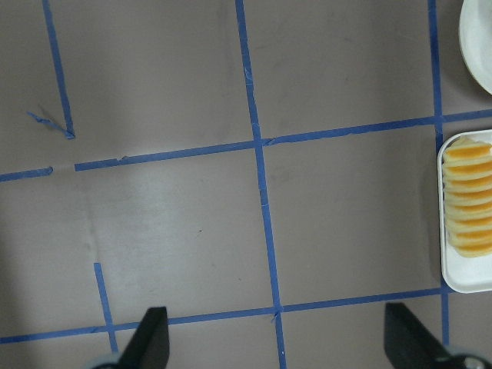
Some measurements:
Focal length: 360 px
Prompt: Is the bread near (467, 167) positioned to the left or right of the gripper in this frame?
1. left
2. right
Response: 2

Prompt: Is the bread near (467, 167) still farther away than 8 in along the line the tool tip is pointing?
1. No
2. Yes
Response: 2

